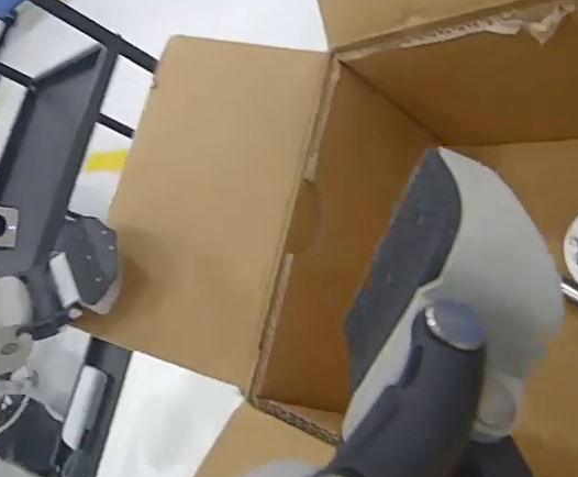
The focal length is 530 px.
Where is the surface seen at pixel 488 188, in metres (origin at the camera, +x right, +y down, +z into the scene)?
(0.031, -0.007, 0.094)

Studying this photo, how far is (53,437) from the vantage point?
1.290 meters

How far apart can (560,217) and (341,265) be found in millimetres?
153

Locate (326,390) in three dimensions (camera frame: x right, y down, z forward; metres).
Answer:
(0.019, 0.096, 0.364)

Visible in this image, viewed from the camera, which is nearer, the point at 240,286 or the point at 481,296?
the point at 481,296

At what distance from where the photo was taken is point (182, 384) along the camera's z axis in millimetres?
620

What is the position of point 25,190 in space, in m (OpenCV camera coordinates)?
(-0.433, -0.057, 0.819)

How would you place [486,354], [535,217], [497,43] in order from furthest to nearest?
[535,217], [497,43], [486,354]

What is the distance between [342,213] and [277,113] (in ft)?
0.258

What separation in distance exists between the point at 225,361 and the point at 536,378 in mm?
198

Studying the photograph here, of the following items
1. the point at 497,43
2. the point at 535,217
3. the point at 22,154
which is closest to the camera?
the point at 497,43

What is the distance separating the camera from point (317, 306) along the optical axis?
1.172ft

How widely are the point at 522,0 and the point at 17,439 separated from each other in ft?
4.644

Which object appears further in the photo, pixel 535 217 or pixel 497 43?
pixel 535 217

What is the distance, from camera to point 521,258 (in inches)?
3.44

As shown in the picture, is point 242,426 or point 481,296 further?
point 242,426

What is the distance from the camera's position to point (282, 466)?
71 mm

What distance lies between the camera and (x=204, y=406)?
59.0 cm

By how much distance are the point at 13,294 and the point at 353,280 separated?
0.715 ft

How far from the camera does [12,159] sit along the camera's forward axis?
2.996ft

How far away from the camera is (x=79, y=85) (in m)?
0.801

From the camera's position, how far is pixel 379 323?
0.092 meters

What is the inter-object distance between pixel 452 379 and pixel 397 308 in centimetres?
1.4
